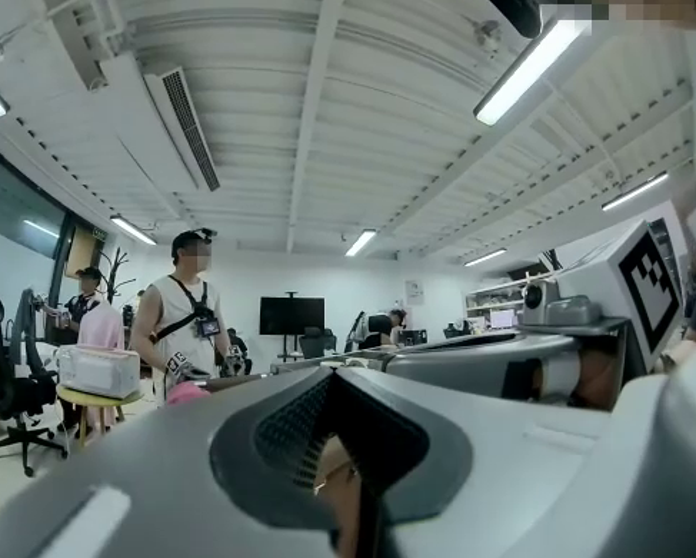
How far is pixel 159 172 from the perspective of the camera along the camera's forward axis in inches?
72.16

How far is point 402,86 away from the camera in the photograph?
1540mm

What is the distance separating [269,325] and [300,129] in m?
3.44

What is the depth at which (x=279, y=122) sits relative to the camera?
1836 mm

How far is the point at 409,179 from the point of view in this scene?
2819mm

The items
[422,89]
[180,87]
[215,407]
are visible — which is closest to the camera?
[215,407]

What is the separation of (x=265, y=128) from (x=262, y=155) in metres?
0.39

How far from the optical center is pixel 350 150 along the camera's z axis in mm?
2275

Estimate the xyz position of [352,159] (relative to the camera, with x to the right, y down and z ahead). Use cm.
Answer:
(6.8, -146.1, 240.7)

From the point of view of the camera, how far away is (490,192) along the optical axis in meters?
3.08

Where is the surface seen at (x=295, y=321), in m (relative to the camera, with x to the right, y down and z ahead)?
(-1.031, 0.842, 4.151)

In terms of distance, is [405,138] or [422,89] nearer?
[422,89]

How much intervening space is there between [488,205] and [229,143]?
4.19 m

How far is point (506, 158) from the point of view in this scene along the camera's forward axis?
2.33m

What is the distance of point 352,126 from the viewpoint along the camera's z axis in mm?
1964

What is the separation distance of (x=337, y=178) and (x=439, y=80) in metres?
1.67

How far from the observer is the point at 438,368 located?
0.330 feet

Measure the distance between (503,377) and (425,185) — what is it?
3.38m

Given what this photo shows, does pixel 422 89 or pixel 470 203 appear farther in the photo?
pixel 470 203

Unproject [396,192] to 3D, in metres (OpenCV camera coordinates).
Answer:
(0.753, -1.303, 3.087)

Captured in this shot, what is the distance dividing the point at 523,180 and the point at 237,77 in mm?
4136

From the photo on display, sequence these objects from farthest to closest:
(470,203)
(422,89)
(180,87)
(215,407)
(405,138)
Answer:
(470,203)
(405,138)
(422,89)
(180,87)
(215,407)

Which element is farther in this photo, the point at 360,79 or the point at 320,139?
the point at 320,139
